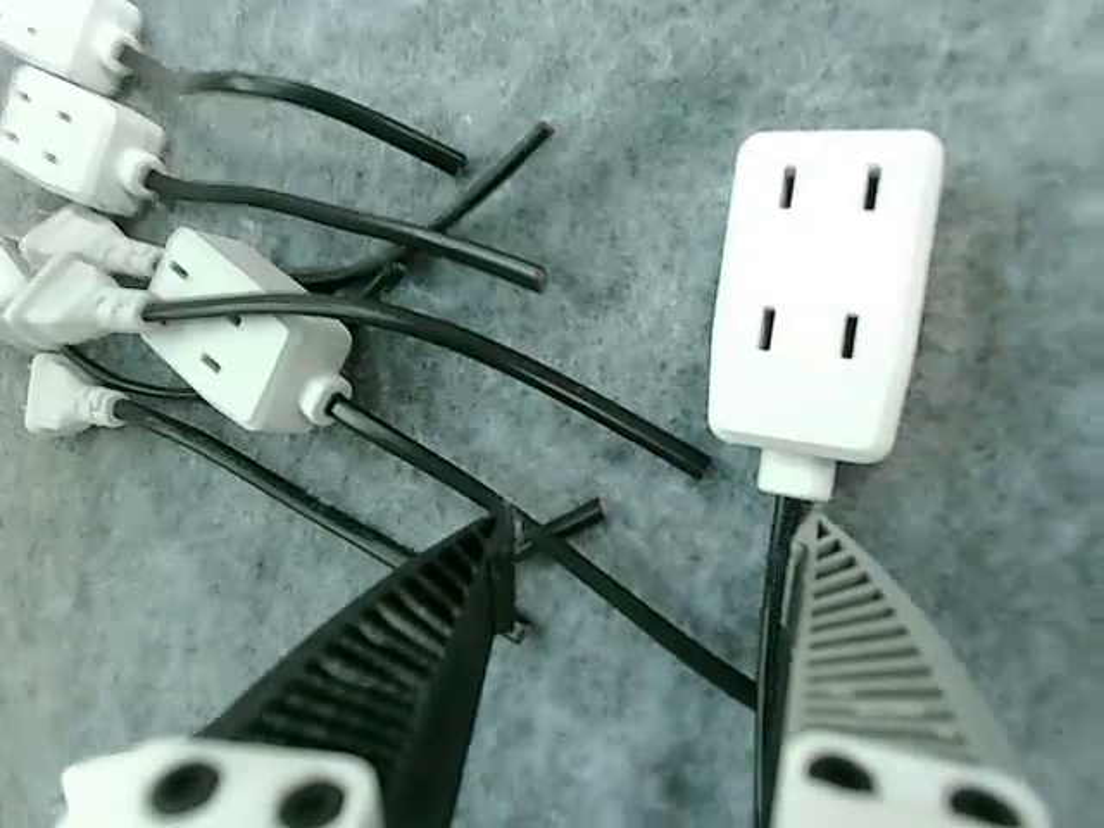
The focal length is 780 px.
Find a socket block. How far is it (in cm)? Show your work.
Position in the image: (827, 294)
Opposite edges: (792, 498), (844, 131)
Apparent size = √((844 − 792)² + (498 − 131)²) = 371 px
Physical size ≈ 5.7 cm
Depth = focal length × physical size ÷ apparent size = 780 × 5.7 ÷ 371 = 12.0 cm
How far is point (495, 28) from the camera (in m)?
0.170
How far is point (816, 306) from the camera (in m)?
0.118
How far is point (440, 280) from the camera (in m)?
0.173
